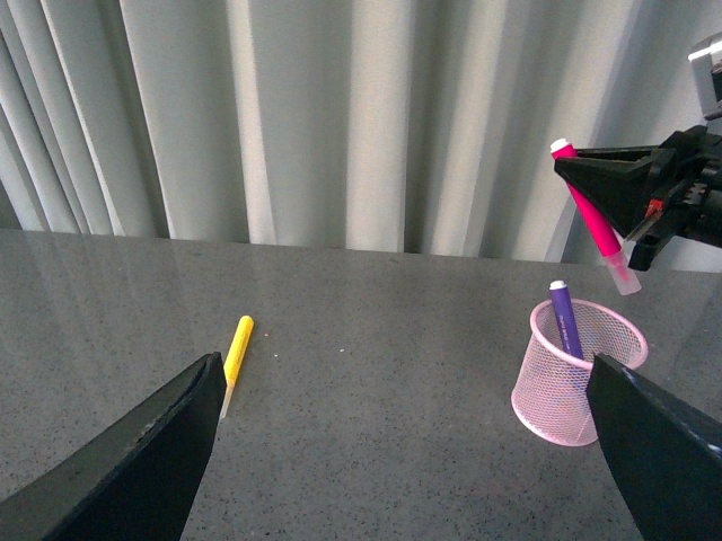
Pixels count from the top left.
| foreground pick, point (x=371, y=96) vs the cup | The cup. |
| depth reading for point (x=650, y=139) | 58.1 cm. |
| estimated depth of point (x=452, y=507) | 33.2 cm. |
